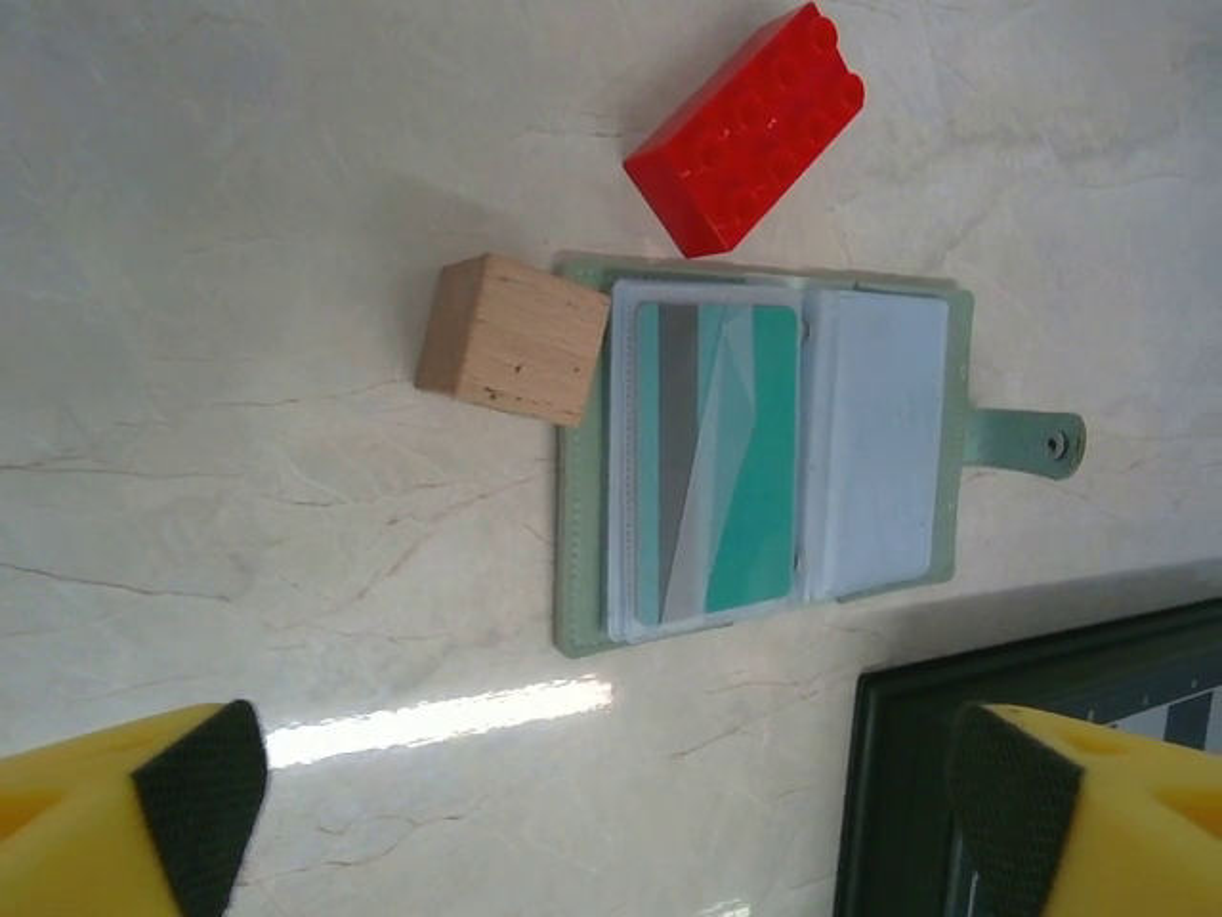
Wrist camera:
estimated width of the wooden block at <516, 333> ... 1.5 inches.
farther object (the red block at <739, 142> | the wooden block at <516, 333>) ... The red block.
